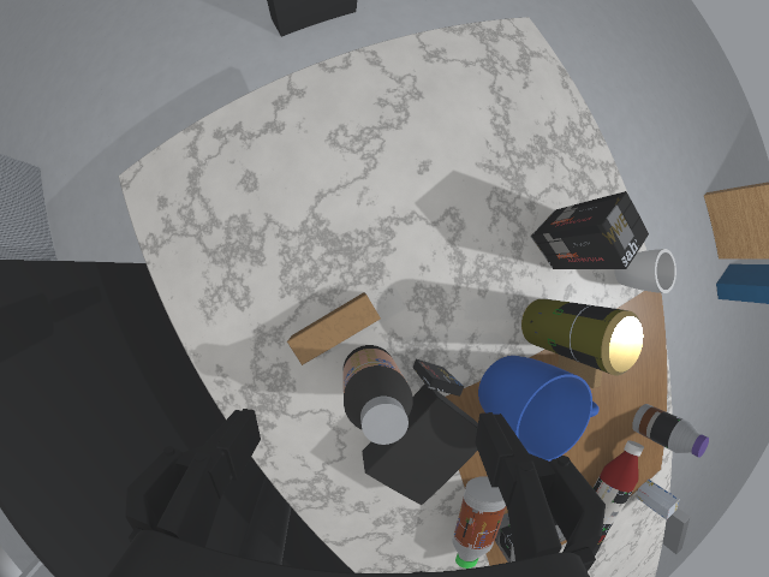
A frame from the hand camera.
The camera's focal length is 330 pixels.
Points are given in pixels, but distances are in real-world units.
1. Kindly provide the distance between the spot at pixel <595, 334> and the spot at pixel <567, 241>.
10.2cm
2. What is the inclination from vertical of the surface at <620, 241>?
89 deg
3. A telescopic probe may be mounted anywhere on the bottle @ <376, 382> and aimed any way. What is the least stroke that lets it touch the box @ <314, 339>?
1.8cm
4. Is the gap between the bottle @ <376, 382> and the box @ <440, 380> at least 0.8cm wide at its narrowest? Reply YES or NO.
YES
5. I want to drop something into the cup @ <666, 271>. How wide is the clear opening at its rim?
4.4cm
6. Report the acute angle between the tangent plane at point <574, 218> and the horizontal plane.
90 deg
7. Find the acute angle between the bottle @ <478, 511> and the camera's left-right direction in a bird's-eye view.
85 deg
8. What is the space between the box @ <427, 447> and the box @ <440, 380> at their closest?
1.0cm
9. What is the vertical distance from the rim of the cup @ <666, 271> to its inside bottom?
7.2cm
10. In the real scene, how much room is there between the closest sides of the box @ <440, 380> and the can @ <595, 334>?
9.6cm
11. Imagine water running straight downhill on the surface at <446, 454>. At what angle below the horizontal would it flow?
0 deg
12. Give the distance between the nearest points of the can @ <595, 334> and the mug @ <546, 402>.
1.2cm
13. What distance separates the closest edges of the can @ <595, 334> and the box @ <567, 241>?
3.5cm
